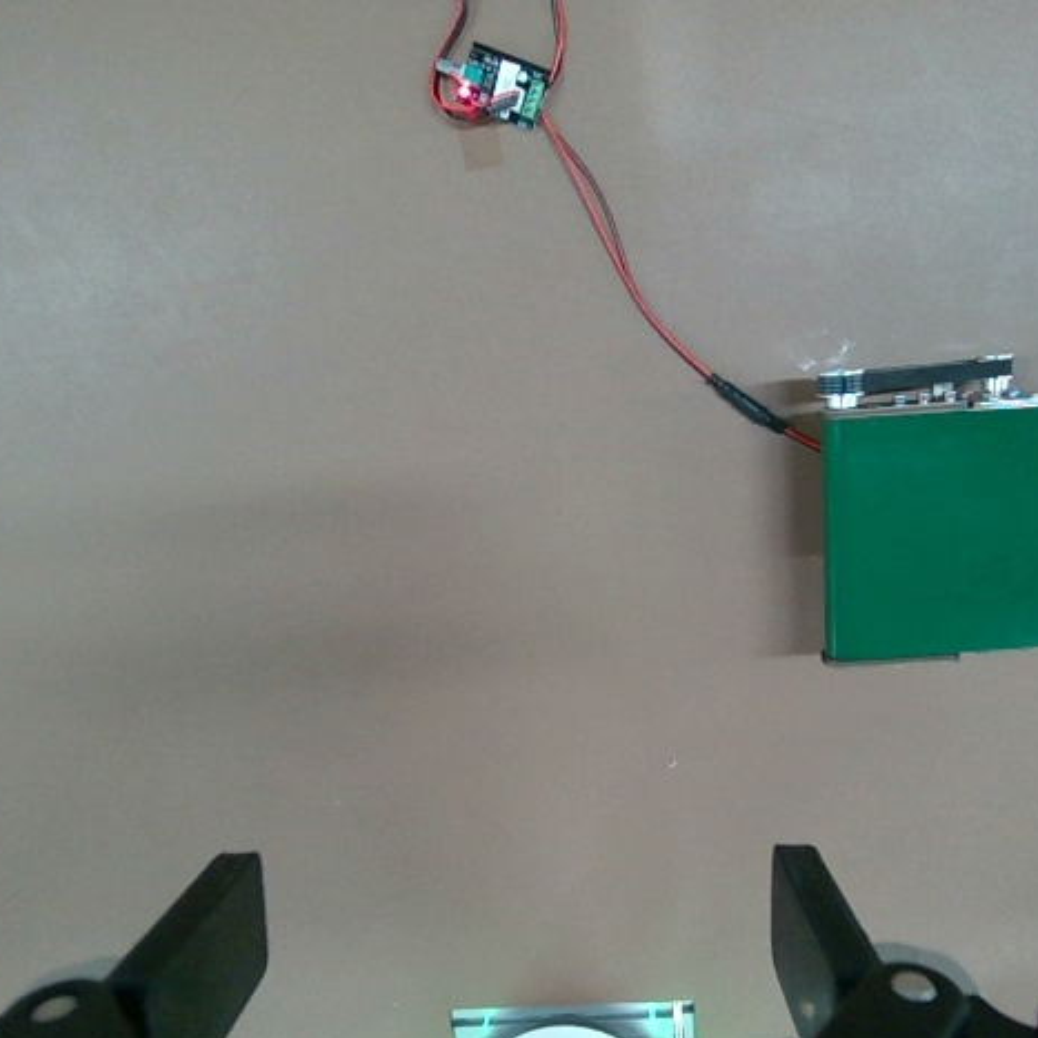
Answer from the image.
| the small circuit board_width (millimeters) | 49 |
